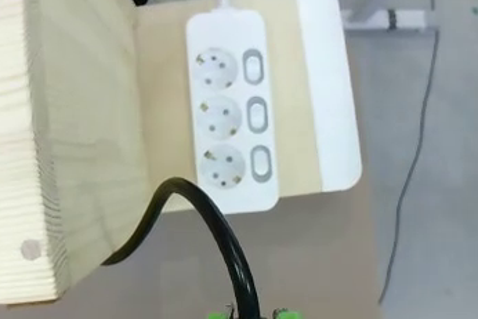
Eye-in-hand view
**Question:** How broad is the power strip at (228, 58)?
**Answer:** Roughly 6.8 cm.

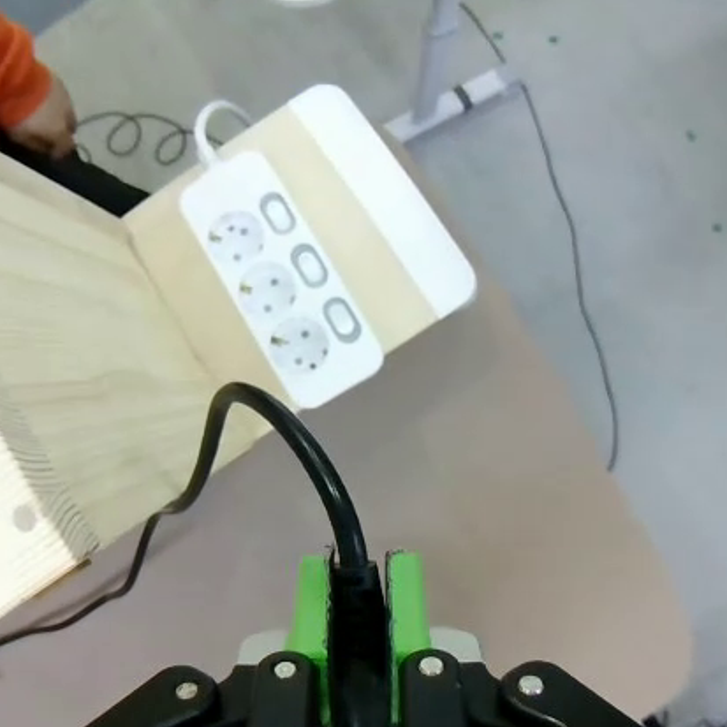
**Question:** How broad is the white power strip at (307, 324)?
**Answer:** Roughly 6.8 cm.

